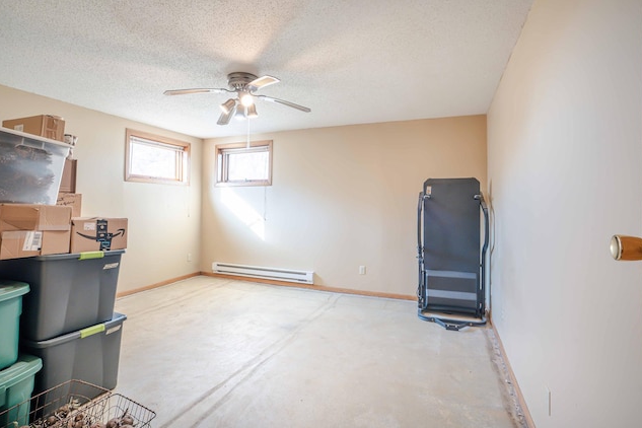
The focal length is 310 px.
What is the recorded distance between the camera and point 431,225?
3.53 m

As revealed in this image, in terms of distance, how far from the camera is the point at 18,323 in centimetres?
156

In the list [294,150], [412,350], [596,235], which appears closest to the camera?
[596,235]

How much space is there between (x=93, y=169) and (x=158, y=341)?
2.40 meters

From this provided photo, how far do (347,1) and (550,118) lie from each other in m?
1.24

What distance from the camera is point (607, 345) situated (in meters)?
0.90

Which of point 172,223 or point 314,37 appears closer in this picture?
point 314,37

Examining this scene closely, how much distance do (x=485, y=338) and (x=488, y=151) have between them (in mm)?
2110

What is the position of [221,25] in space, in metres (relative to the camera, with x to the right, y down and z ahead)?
(-0.65, -1.23, 2.00)

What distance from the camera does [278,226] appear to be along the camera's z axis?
4.83m

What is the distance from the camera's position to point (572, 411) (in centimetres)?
113

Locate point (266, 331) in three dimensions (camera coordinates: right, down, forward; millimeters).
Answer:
(-541, 1158, 3034)

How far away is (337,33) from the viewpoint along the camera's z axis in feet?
6.81

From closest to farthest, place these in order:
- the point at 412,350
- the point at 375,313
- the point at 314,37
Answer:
the point at 314,37 → the point at 412,350 → the point at 375,313

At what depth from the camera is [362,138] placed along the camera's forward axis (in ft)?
14.2

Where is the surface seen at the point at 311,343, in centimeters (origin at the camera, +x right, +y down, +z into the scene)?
(-8, 117, 277)

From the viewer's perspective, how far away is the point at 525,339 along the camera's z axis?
182 cm

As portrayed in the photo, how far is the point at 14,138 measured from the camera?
1.63 metres

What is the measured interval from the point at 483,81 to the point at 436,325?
2.44 meters

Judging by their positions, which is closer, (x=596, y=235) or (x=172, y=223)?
(x=596, y=235)

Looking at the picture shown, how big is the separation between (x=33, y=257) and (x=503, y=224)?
3265mm

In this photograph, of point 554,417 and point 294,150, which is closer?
point 554,417

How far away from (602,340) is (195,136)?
547cm
